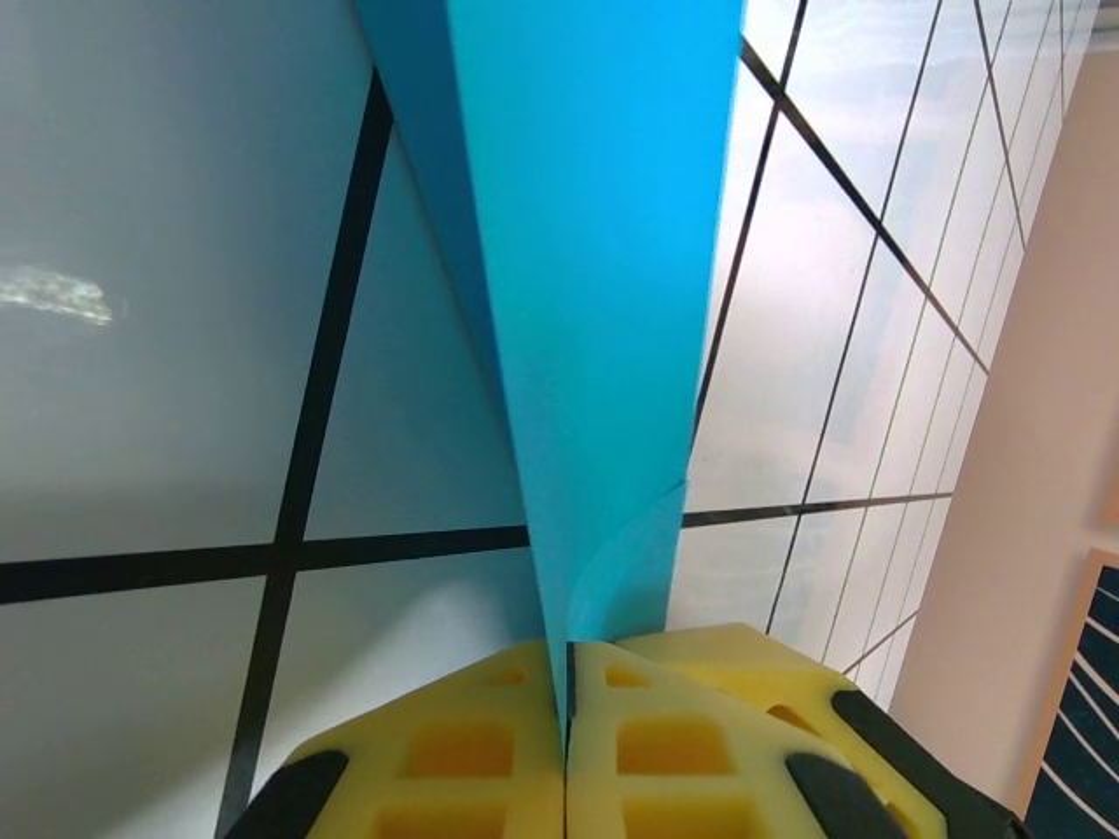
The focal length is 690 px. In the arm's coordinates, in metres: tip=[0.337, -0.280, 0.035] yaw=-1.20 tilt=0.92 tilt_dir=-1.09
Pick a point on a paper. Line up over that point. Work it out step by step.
Paper: at (595, 280)
Spot straight below the gripper: (439, 607)
Error right in the image: about 0.031 m
Error up in the image: about 0.047 m
Image right, in the arm's axes = (cos(yaw), sin(yaw)) = (cos(-1.20), sin(-1.20)) = (0.362, -0.932)
Image up, in the arm's axes = (-sin(yaw), cos(yaw)) = (0.932, 0.362)
Move = error right * image right + error up * image up = 0.031 * (0.362, -0.932) + 0.047 * (0.932, 0.362) = (0.055, -0.012) m
Goal = tip + move = (0.337, -0.280) + (0.055, -0.012) = (0.392, -0.292) m
Length of the move = sqrt(0.055^2 + (-0.012)^2) = 0.056 m
Already lined up (within 0.02 m)? 0.056 >= 0.02, so no
